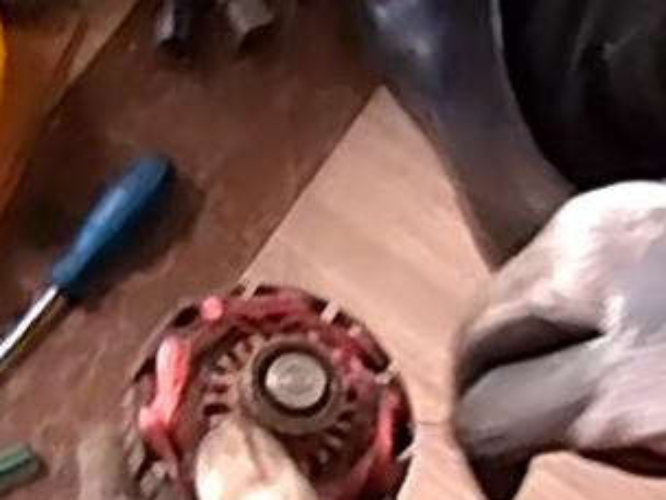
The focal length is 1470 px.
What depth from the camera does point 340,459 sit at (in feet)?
1.29

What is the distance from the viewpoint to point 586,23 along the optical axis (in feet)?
2.19

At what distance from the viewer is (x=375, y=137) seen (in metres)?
0.89

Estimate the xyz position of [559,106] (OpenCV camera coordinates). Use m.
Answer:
(0.108, -0.068, 0.707)

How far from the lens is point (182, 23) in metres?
0.88

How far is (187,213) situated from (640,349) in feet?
1.69

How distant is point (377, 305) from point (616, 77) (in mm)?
236

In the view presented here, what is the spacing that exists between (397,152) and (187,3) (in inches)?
6.10

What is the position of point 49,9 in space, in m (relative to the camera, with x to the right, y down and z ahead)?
(-0.170, -0.144, 0.880)

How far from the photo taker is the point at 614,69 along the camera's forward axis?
2.179ft

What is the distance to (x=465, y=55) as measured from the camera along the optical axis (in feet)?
2.74

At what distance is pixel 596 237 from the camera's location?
380 millimetres

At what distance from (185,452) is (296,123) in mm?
523

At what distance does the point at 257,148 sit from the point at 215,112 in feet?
0.11

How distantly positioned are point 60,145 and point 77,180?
0.03 meters

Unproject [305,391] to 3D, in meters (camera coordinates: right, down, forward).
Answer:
(-0.007, 0.036, 0.377)

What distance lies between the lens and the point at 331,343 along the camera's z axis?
40.9 centimetres

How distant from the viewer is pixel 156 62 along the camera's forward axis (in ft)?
2.91
